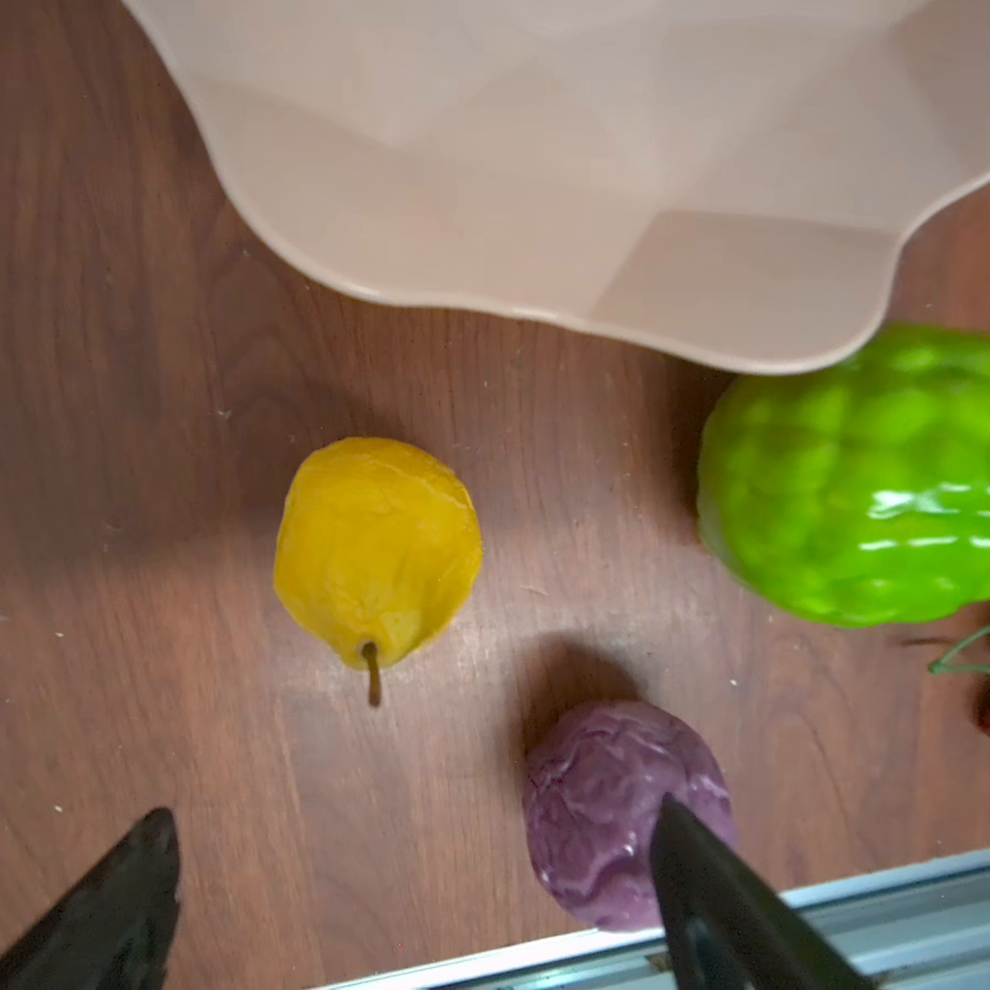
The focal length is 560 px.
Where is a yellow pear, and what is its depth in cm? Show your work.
Position in the image: (376, 549)
Edge pixels: (299, 626), (448, 467)
Apparent size = √((448 − 299)² + (626 − 467)²) = 218 px
Physical size ≈ 5.0 cm
Depth = focal length × physical size ÷ apparent size = 560 × 5.0 ÷ 218 = 12.8 cm
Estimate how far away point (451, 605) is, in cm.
13.0
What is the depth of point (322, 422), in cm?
16.3
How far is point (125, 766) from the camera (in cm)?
17.7
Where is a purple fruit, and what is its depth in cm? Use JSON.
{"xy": [599, 805], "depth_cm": 15.0}
